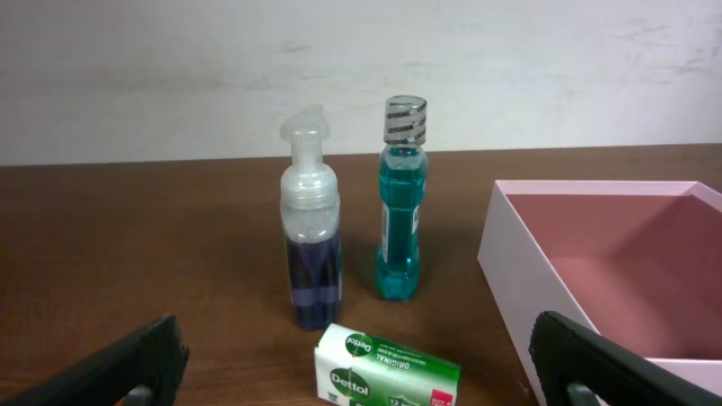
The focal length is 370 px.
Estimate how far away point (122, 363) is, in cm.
7.2
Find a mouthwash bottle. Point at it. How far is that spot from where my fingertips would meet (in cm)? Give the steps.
Where the fingertips would meet: pixel (358, 333), depth ≈ 9.5 cm
Mouthwash bottle: pixel (402, 162), depth ≈ 27.5 cm
Forward = object depth − fingertip depth = 27.5 − 9.5 = 18.0 cm
Right of the fingertips ≈ 3.1 cm
Down from the fingertips ≈ -6.4 cm
Total distance = √(forward² + right² + down²) = √(18.0² + 3.1² + (-6.4)²) = 19.4 cm
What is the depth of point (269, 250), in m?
0.40
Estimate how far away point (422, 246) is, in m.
0.41
